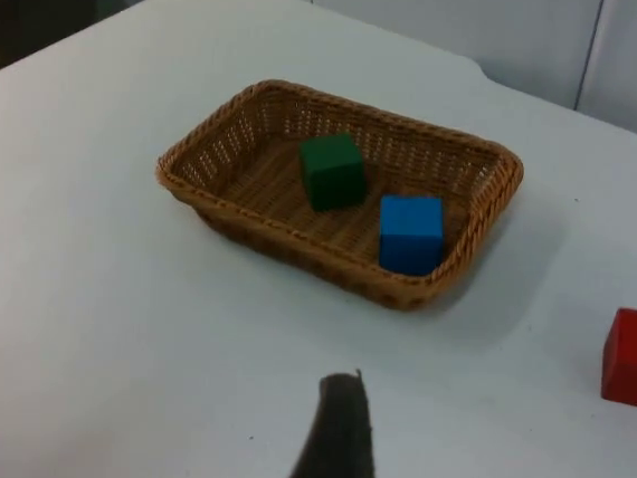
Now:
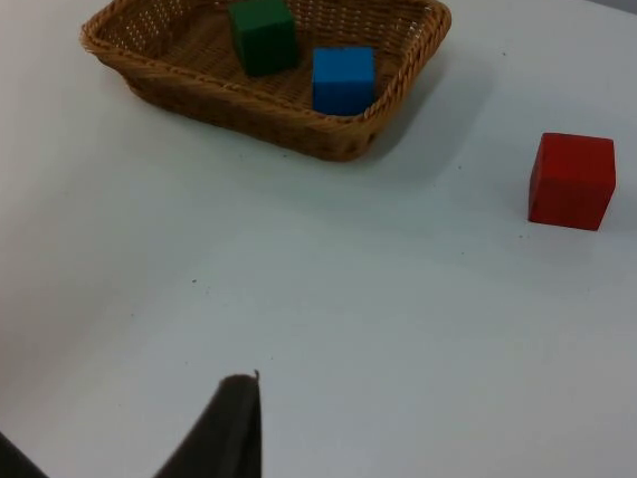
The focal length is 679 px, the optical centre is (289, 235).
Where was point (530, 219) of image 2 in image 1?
[603, 396]
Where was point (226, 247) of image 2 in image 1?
[285, 400]
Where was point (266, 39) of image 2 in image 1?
[335, 179]
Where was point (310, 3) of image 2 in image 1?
[379, 140]
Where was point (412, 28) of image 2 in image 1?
[482, 173]
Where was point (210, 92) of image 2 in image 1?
[278, 238]
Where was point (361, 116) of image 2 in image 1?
[429, 278]
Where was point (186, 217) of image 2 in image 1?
[246, 362]
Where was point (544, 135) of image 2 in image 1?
[620, 311]
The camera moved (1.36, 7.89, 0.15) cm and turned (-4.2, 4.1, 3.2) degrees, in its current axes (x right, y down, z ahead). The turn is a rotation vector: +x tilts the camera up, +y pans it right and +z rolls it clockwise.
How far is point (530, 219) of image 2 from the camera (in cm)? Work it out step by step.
Match in image 1: (603, 396)
Lens distortion: small
Without the rotation = (603, 396) rotated by (4.2, -4.1, -3.2) degrees = (549, 325)
Parallax in y = 325 - 219 = 106 px
Pixels from centre = 325 - 235 = 90 px
Depth = (focal length · move down - pixels from centre · move ahead) / parallax = (679 · 7.89 - 90 · 0.15) / 106 = (5357.31 - 13.5) / 106 = 5343.81 / 106 = 50.4 cm
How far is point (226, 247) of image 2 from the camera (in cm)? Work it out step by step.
Match in image 1: (285, 400)
Lens distortion: small
Without the rotation = (285, 400) rotated by (4.2, -4.1, -3.2) degrees = (244, 350)
Parallax in y = 350 - 247 = 103 px
Pixels from centre = 350 - 235 = 115 px
Depth = (focal length · move down - pixels from centre · move ahead) / parallax = (679 · 7.89 - 115 · 0.15) / 103 = (5357.31 - 17.25) / 103 = 5340.06 / 103 = 51.8 cm
